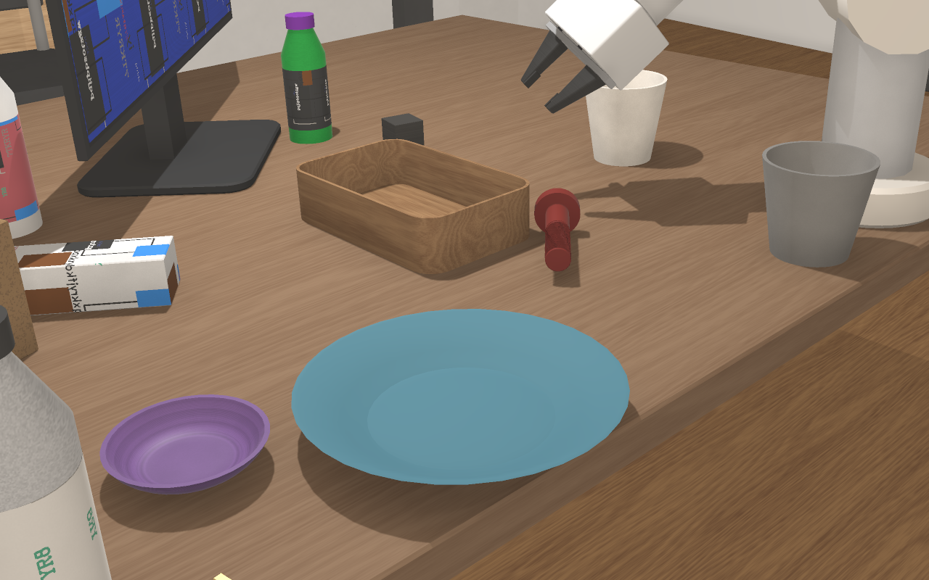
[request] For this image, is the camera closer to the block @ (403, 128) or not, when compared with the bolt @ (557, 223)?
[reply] No
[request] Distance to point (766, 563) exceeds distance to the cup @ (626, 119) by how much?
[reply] 42.5 cm more distance.
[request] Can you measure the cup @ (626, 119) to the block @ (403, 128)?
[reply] It's about 22.9 cm.
